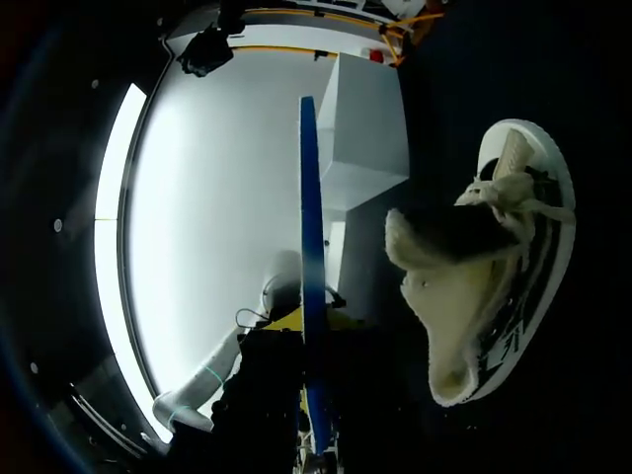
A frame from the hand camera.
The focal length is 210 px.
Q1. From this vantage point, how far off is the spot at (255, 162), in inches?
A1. 57.5 in

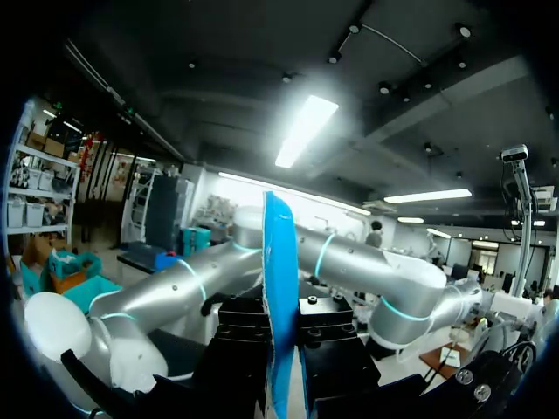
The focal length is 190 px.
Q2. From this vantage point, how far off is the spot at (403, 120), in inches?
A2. 61.2 in

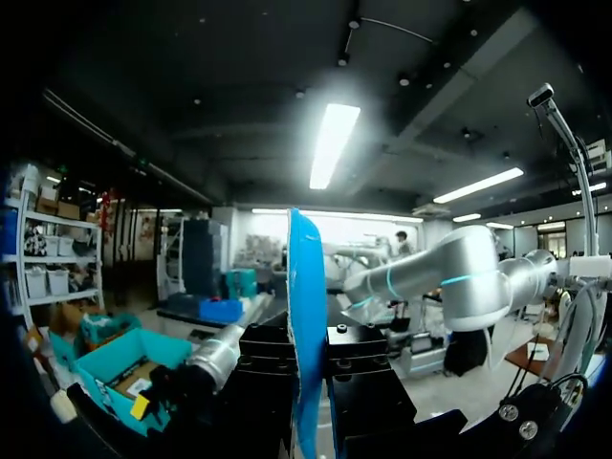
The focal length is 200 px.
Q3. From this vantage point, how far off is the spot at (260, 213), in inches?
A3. 198.1 in

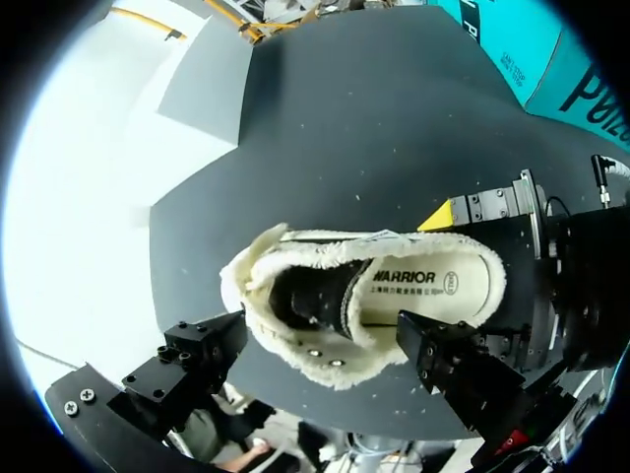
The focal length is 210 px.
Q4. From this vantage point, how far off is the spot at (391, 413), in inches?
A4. 6.7 in

